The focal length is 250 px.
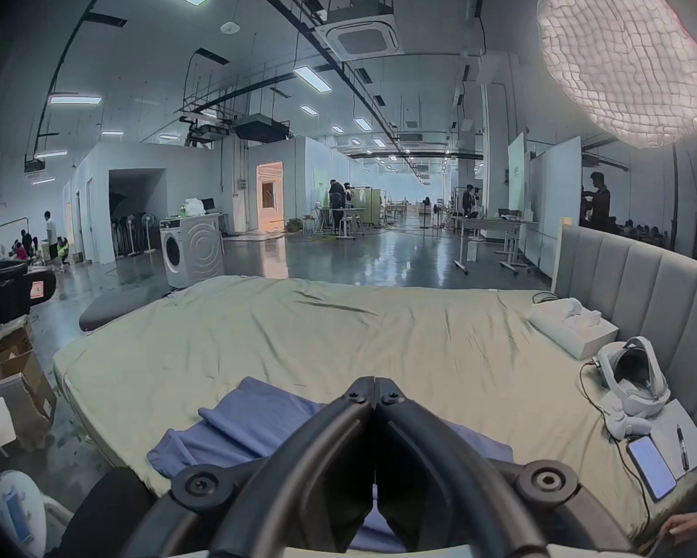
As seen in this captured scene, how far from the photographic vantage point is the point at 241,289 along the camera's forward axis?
1216 mm

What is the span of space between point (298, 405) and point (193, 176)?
319.59 inches

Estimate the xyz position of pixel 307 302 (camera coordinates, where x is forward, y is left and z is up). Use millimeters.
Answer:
(1041, 173, -96)

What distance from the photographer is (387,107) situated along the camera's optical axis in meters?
6.89

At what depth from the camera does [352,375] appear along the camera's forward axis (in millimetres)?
581

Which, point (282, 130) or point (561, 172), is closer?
point (561, 172)

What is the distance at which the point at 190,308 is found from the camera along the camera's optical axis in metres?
0.98

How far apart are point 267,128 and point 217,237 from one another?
5201mm

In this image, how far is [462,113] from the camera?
5810 mm

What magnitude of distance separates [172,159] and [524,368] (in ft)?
27.14

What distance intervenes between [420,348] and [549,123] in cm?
753.7

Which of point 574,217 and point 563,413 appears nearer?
point 563,413

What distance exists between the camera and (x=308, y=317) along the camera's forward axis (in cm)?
89.8

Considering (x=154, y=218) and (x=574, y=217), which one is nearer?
(x=574, y=217)

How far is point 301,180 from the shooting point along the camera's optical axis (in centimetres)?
704.0

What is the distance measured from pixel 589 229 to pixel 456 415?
93.3 centimetres

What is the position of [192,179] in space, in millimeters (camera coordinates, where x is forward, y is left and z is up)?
(6275, 4738, 2916)

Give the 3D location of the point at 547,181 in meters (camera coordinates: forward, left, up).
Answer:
(2.588, -2.758, 1.370)

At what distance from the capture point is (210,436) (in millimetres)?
374

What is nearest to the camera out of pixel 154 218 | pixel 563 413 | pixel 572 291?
pixel 563 413

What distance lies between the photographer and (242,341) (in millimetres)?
728

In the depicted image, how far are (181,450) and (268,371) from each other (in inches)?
11.75

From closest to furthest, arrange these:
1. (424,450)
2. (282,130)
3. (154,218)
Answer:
(424,450)
(154,218)
(282,130)
